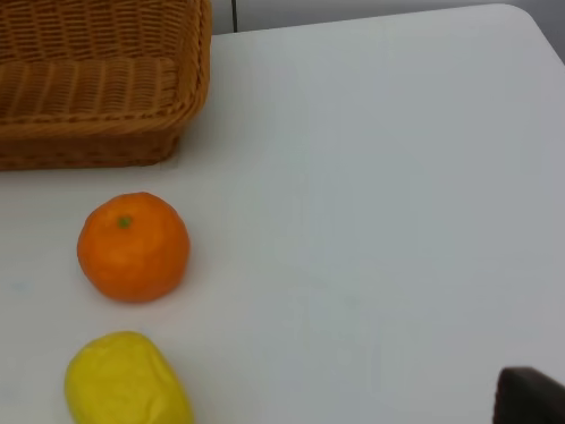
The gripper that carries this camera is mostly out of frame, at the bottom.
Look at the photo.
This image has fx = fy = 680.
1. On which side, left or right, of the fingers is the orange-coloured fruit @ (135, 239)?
Left
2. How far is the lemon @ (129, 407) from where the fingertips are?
Approximately 0.236 m
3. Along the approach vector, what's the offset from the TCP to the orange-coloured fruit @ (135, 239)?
Approximately 0.285 m
